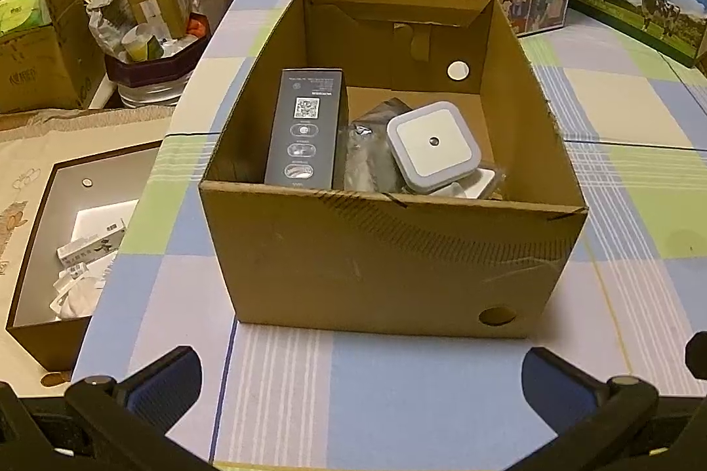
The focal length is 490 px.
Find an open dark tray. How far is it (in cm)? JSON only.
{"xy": [42, 250], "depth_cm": 63.6}
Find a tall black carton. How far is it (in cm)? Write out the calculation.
Location: (307, 126)
Endpoints: (273, 125), (344, 132)
Apparent size = √((344 − 273)² + (132 − 125)²) = 71 px
Real size ≈ 4.7 cm
Depth = focal length × real size / apparent size = 490 × 4.7 / 71 = 32.4 cm
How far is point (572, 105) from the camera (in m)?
0.559
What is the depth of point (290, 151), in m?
0.303
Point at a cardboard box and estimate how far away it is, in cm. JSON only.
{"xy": [396, 257], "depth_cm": 27.7}
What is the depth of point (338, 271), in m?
0.290
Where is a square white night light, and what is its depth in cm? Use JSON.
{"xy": [432, 142], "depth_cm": 38.3}
